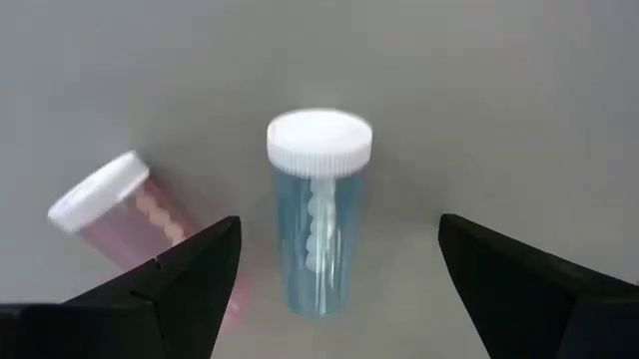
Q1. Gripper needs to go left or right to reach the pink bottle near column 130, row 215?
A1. left

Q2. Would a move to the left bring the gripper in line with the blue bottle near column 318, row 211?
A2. yes

